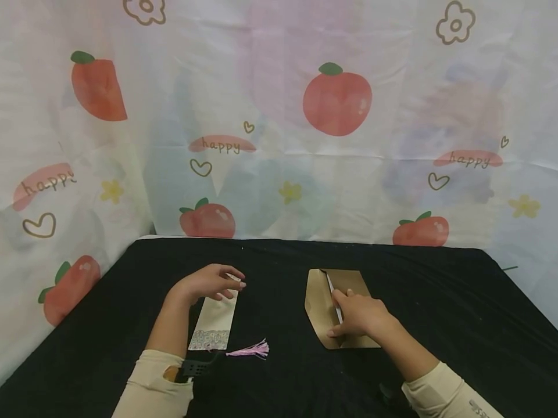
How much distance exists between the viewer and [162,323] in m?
0.436

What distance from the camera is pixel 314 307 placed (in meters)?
0.589

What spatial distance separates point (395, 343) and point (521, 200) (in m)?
0.575

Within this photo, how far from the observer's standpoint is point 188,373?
0.414m

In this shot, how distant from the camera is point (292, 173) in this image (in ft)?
2.337

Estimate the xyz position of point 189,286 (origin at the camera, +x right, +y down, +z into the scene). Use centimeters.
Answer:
(-14.7, 14.2, 47.8)

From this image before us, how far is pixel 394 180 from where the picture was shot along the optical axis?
2.278 feet

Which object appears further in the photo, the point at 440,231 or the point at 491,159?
the point at 440,231

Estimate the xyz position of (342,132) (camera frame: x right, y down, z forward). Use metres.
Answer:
(0.149, -0.200, 0.648)

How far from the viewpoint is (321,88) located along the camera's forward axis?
1.992 feet

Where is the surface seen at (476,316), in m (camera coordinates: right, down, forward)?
(0.418, 0.252, 0.561)

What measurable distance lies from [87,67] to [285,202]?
54.8cm

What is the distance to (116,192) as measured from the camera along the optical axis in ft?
2.506

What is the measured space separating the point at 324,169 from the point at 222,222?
0.331 meters

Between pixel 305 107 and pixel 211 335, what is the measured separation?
560 mm

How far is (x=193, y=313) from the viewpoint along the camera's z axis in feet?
1.928

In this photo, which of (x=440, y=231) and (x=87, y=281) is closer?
(x=87, y=281)

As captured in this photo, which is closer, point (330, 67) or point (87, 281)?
point (330, 67)

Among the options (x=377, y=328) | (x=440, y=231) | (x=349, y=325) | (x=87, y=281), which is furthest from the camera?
(x=440, y=231)

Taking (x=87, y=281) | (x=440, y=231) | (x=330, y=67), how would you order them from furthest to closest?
(x=440, y=231), (x=87, y=281), (x=330, y=67)

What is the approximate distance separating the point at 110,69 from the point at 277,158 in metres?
0.440

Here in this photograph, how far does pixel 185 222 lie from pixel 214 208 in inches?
3.87

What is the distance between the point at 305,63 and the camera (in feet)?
1.912
